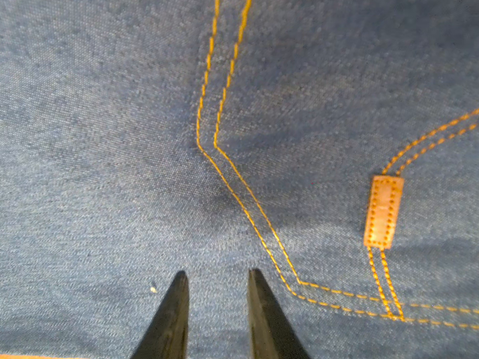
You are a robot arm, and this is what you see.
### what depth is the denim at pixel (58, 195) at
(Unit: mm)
That's 116 mm.

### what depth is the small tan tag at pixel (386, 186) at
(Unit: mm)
That's 97 mm.

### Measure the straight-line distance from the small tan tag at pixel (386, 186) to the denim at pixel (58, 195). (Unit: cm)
Looks like 14.6 cm.

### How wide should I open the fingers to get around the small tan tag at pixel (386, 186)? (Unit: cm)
Best guess: 1.2 cm.

